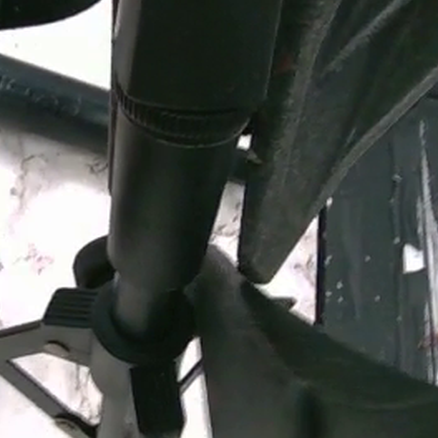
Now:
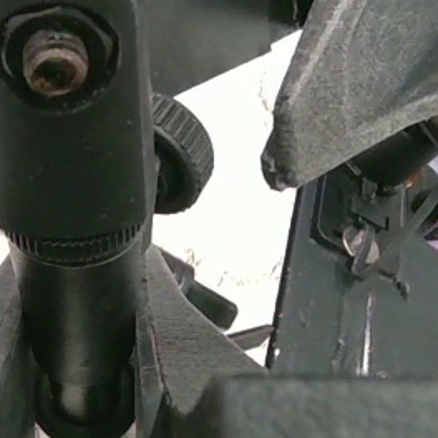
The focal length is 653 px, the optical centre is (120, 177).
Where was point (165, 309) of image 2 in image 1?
moved
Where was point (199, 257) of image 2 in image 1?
hidden
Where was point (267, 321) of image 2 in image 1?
hidden
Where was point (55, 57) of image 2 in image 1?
moved
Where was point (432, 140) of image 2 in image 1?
out of view
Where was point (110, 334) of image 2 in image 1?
on the gripper
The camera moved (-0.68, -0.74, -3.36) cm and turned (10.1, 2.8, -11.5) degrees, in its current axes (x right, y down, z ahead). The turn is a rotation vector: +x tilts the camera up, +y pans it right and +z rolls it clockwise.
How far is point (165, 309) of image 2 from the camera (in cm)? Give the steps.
Same point in image 1: it moved, so can't triangulate
Depth ≈ 10.2 cm
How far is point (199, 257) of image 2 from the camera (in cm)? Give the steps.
Same point in image 1: hidden, so can't triangulate
Depth ≈ 40.8 cm
